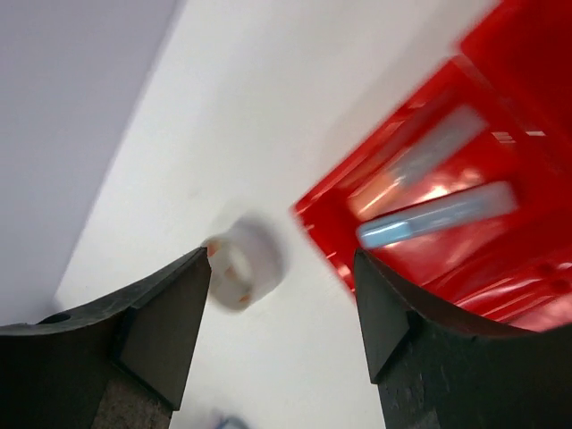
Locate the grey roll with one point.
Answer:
(243,260)

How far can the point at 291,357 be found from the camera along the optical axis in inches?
15.78

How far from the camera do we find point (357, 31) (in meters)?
0.277

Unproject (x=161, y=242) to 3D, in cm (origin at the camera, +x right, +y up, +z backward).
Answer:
(-18.7, -4.3, -49.5)

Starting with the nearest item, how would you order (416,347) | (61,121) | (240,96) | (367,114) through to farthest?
1. (416,347)
2. (367,114)
3. (240,96)
4. (61,121)

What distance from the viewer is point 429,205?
10.31 inches

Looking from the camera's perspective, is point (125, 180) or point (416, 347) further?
point (125, 180)

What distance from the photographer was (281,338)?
1.323 ft

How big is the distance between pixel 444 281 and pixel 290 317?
180 mm

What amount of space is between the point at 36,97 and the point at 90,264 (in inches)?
14.11

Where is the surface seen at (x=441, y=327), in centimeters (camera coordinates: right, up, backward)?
(2.9, -2.3, -6.9)

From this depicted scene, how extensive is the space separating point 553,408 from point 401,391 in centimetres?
4.8

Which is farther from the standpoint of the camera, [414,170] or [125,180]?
[125,180]

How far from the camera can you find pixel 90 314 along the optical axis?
0.079m

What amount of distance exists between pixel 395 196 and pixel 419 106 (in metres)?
0.094

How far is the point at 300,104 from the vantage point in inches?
12.62

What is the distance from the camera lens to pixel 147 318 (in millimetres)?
87

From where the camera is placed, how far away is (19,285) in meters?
0.654
